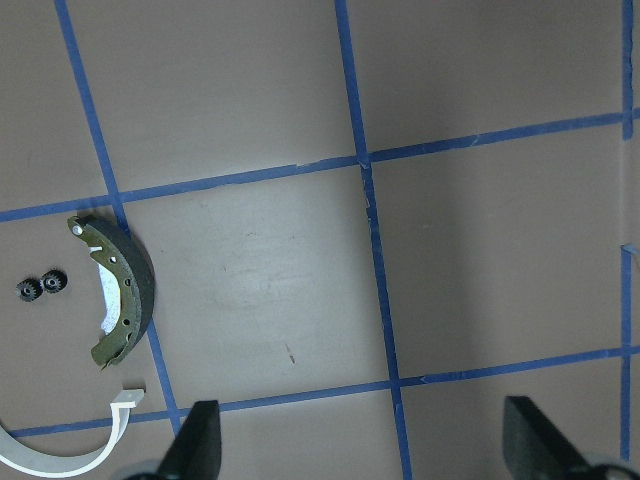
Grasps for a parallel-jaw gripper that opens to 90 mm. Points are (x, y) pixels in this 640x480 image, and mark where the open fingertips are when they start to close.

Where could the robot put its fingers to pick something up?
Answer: [[94, 289], [161, 286]]

